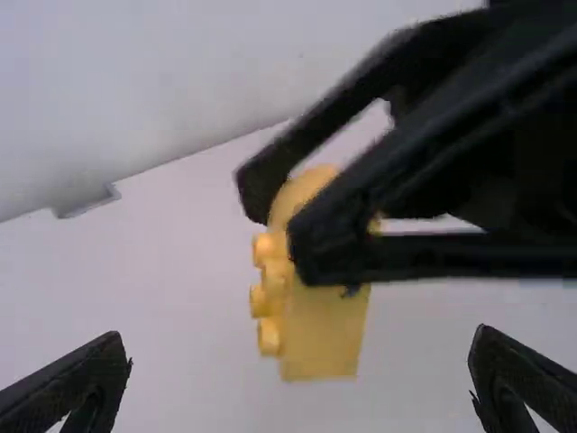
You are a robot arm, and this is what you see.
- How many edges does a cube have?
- A cube has twelve edges.
- Could you estimate how far point <349, 382> is from the camera, in inches? Tell me briefly.
- The depth of point <349, 382> is 11.0 in.
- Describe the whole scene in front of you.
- Black robotic fingers reach in from the right and pinch a studded yellow toy brick. Behind it is a plain, pale surface meeting a whitish wall-like area, with a small grey patch near the left. Two dark, pointed tips also show at the lower left and lower right edges of the view.
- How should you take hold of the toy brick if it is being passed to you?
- Close gently on the exposed lower part of its flat faces, keeping clear of the black fingers, and pull only once they let go.
- What is the depth value of the yellow block at <324, 319>, in inches? Use a full sentence.
- From the viewpoint of this photo, the yellow block at <324, 319> is 3.5 in away.
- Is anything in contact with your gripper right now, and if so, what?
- A yellow toy brick with studs on one side is held between the black fingers.
- Point <531, 180> and point <366, 130>: which is further from the camera? Use a full sentence.
- In terms of distance to the camera, between point <531, 180> and point <366, 130> the larger belongs to point <366, 130>.
